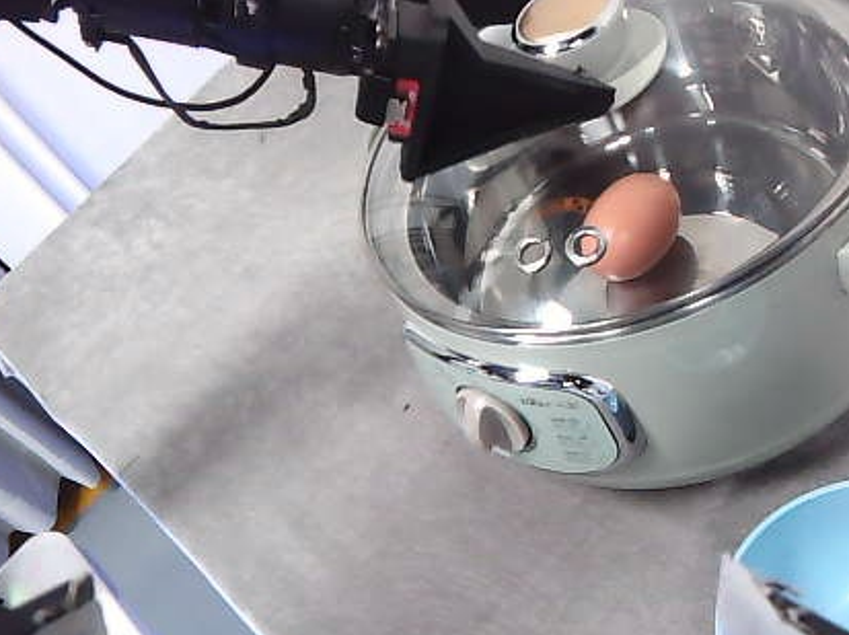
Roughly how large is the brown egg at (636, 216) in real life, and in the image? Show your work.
Physical size ≈ 5.3 cm
Endpoints: (600, 274), (661, 179)
Size in the image = √((661 - 600)² + (274 - 179)²) = 113 px
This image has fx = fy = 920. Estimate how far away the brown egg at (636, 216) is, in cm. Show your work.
Distance from the camera = focal length × physical size / size in the image = 920 × 5.3 / 113 = 43.2 cm
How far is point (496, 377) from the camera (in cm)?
38.2
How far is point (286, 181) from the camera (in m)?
0.74
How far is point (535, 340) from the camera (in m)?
0.36
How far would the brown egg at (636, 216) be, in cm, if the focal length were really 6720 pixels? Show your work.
Distance from the camera = focal length × physical size / size in the image = 6720 × 5.3 / 113 = 315.2 cm
